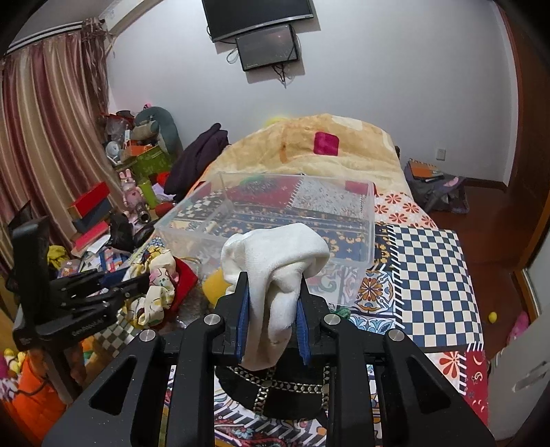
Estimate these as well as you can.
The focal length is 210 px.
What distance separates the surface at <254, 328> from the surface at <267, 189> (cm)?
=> 27.2cm
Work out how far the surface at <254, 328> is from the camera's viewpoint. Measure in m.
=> 0.099m
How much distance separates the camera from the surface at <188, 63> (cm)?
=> 122.7cm
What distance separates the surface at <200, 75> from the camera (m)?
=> 1.296m
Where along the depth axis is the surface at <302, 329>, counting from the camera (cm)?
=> 7.6cm
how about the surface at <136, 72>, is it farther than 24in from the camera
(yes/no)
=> yes
